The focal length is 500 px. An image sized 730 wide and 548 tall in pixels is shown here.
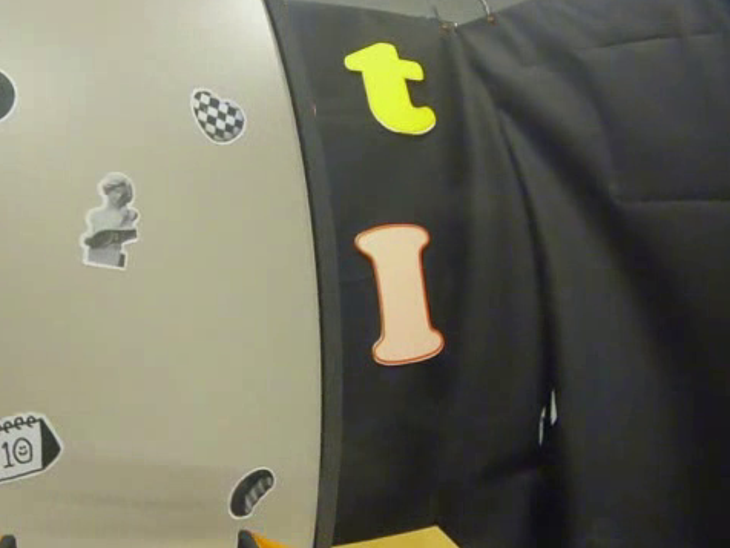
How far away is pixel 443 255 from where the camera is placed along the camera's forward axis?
1.047 m

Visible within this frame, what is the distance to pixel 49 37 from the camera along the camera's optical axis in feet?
0.844

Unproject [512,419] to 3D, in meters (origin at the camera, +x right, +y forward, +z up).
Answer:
(0.373, 1.073, -0.343)

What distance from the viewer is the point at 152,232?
28.2 centimetres

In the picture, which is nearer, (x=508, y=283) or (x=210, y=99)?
(x=210, y=99)

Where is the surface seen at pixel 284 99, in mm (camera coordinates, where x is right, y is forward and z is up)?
(-53, 391, 166)

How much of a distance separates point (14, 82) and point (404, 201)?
84.1 cm

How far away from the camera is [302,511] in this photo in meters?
0.374

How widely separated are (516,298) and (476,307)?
0.111 meters

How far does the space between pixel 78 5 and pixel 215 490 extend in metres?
0.412

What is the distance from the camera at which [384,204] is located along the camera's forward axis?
1010mm

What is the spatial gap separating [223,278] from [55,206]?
12.5 cm

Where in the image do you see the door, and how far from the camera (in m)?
[59,315], 0.229 m

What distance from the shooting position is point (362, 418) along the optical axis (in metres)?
0.970

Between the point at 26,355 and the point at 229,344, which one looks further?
the point at 229,344

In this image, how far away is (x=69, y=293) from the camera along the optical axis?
0.772 ft

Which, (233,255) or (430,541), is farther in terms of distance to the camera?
(430,541)

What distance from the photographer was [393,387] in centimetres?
99.4
